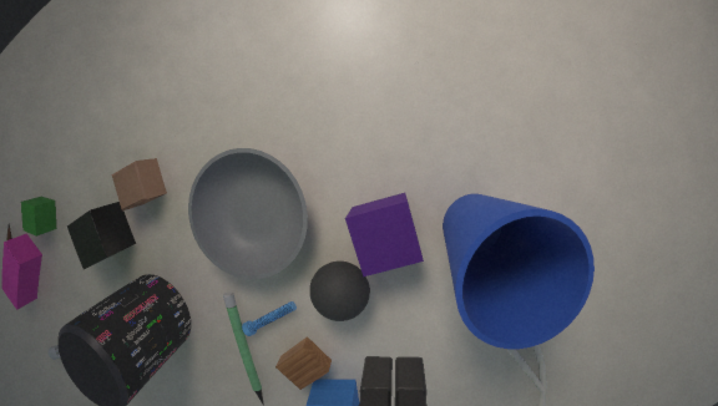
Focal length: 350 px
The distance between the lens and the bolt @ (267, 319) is 26.2 cm.
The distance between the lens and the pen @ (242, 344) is 27.0 cm.
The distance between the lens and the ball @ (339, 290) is 21.8 cm.
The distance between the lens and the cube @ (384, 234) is 21.1 cm.
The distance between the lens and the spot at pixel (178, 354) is 29.2 cm.
